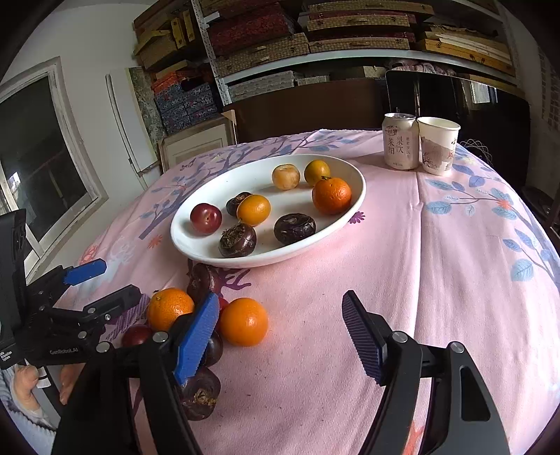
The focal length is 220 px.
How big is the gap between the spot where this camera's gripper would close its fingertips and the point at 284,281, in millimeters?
69

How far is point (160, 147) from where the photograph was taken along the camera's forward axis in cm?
130.5

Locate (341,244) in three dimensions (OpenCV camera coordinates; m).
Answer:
(0.061, 0.006, 0.216)

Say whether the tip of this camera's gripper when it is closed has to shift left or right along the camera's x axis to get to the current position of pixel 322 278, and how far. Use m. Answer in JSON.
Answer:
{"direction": "right", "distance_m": 0.036}

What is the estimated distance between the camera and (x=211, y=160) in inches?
22.30

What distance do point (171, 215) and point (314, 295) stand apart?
32.1cm

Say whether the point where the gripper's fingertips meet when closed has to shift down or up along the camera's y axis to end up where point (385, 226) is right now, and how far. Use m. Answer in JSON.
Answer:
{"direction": "up", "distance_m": 0.050}

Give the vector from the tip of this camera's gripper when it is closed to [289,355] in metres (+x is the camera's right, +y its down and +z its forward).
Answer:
(0.005, 0.049, 0.013)

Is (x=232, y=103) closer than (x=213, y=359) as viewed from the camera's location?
No

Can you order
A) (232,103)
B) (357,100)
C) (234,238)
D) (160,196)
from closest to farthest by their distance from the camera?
1. (234,238)
2. (160,196)
3. (357,100)
4. (232,103)

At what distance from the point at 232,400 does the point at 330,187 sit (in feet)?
0.719

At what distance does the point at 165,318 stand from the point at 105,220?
1345mm

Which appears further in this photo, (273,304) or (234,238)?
(234,238)

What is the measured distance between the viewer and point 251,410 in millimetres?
113

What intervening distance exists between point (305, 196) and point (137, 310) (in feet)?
0.871

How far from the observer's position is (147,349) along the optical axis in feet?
0.202

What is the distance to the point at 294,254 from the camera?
0.189 m

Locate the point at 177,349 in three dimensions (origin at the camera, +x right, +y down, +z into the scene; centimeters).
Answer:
(-3.9, 4.2, 6.7)

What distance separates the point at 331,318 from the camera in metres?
0.158

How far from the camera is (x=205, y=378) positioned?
4.50 inches

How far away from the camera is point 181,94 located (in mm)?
1151

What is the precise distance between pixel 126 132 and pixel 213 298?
1594 millimetres

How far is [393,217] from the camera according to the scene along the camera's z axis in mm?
226

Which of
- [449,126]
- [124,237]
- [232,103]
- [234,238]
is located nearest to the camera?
[234,238]

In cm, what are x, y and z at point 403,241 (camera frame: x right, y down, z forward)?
(12.3, 0.3, 19.5)

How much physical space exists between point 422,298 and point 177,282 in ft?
0.822

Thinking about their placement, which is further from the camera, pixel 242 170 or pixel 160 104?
pixel 160 104
